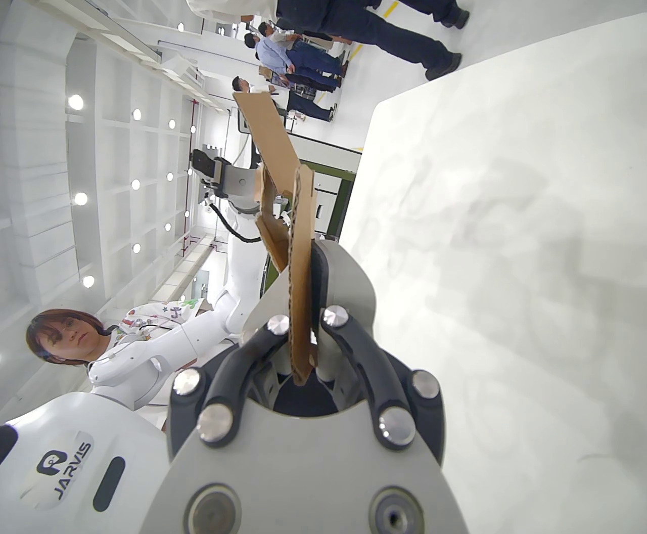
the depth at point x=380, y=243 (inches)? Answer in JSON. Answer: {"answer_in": 18.8}
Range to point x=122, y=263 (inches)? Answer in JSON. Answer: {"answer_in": 202.4}
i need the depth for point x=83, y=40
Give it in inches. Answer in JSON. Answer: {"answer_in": 131.2}
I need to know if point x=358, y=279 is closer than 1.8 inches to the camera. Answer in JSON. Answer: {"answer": false}
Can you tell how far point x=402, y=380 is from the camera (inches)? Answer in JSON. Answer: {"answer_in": 2.7}
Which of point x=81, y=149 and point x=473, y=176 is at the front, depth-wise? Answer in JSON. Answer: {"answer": "point x=473, y=176"}
